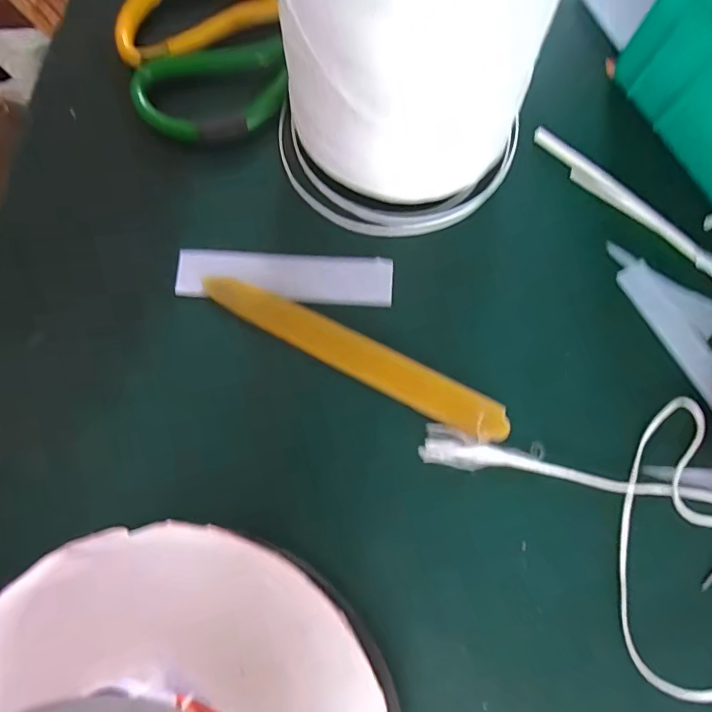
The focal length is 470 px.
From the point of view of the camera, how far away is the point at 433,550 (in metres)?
0.220

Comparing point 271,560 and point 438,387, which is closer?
point 271,560

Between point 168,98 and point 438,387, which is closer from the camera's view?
point 438,387

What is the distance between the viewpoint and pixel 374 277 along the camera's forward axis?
245 millimetres

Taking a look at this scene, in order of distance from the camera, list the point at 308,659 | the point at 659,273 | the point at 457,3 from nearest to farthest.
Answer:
the point at 457,3 → the point at 308,659 → the point at 659,273

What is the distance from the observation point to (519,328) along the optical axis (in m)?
0.255

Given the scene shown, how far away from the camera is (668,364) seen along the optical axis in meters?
0.237

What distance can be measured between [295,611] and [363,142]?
0.207 metres

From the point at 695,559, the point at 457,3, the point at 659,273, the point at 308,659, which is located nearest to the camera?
the point at 457,3

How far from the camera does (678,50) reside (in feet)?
0.718

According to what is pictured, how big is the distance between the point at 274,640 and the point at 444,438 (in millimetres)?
115

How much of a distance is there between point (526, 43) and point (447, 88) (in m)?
0.034

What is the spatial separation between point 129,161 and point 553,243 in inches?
9.19

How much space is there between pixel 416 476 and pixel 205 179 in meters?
0.192

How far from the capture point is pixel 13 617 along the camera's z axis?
204 mm

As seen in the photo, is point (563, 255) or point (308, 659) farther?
point (563, 255)

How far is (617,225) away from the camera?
9.75 inches

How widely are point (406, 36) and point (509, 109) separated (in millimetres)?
75

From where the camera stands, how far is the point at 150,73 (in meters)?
0.261

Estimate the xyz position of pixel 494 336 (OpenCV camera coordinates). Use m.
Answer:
(0.075, -0.010, 0.257)

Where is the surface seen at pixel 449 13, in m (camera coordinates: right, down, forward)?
(0.031, -0.114, 0.157)

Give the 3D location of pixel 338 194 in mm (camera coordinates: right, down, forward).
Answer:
(-9, -86, 252)

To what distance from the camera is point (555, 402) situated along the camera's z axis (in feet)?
0.826
